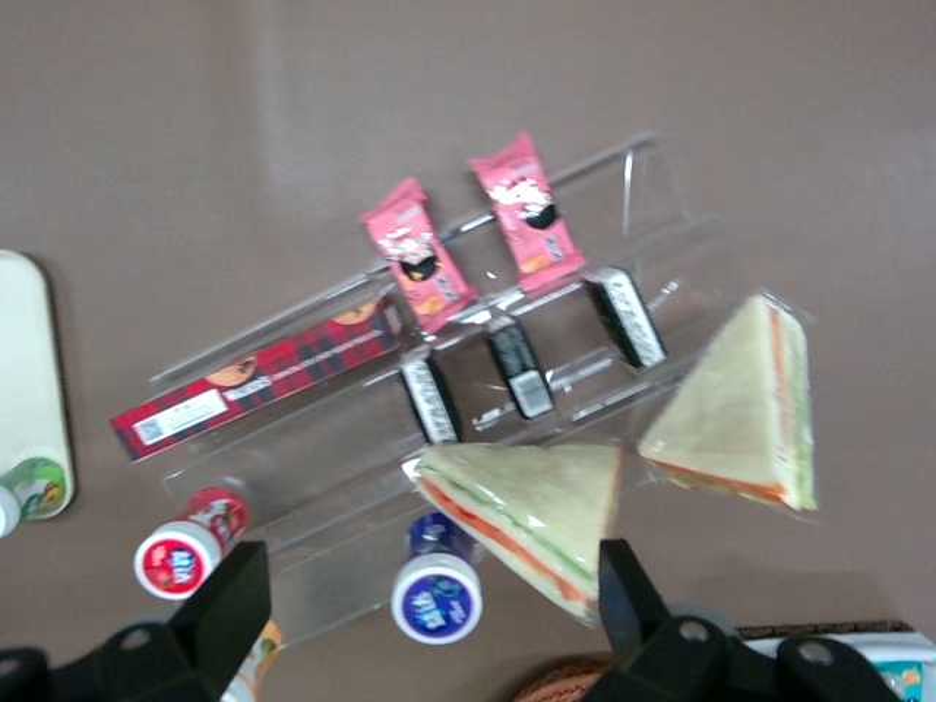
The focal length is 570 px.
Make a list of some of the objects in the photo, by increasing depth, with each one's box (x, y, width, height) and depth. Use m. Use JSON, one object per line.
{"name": "blue-capped small bottle", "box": [390, 512, 93, 133], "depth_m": 0.351}
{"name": "red-capped small bottle", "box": [135, 488, 112, 112], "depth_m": 0.406}
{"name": "red plaid snack box", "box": [111, 297, 288, 164], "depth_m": 0.445}
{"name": "pink snack packet", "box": [469, 132, 116, 160], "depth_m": 0.466}
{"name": "pink snack packet", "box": [360, 177, 118, 156], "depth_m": 0.471}
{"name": "green-labeled small bottle", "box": [0, 456, 67, 82], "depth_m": 0.529}
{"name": "white tray", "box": [0, 250, 75, 268], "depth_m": 0.556}
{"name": "clear plastic tray", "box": [154, 137, 593, 508], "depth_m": 0.570}

